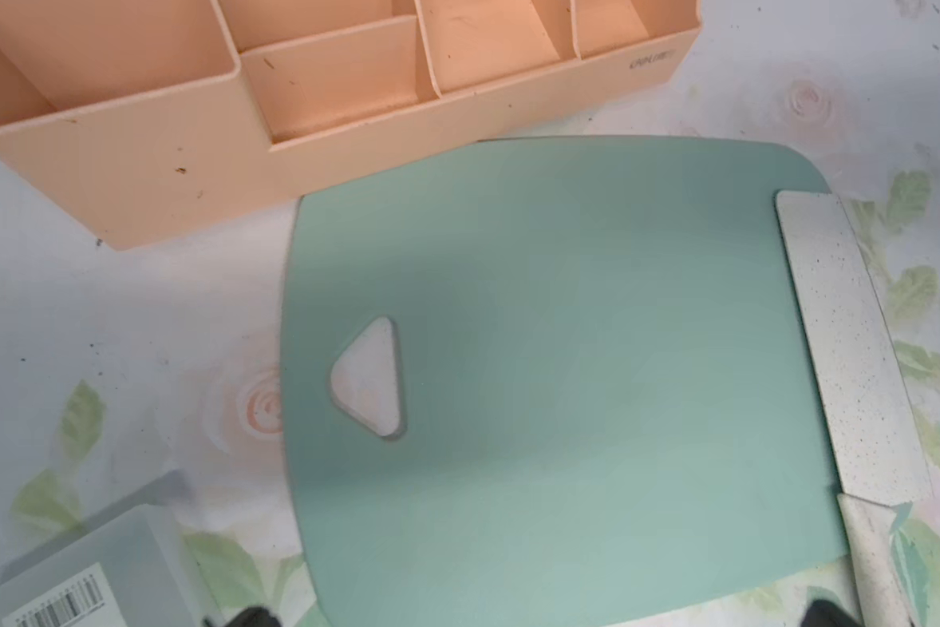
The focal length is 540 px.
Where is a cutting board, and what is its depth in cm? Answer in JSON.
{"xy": [599, 478], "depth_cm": 27.5}
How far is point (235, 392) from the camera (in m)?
0.251
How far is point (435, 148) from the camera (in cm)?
29.4
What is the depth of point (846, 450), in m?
0.308
